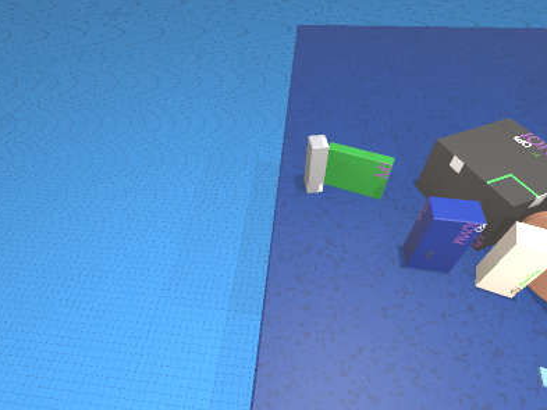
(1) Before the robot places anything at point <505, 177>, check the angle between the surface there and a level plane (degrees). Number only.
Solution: 0
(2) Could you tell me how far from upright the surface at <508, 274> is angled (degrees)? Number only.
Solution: 0
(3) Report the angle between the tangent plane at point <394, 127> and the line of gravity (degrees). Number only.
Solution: 90
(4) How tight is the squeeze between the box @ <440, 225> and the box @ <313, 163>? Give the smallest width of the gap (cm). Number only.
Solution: 9.3
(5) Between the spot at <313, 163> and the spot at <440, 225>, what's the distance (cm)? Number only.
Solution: 12.1
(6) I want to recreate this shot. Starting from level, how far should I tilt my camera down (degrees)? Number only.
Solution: 49
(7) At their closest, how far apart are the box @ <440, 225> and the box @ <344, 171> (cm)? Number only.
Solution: 5.6
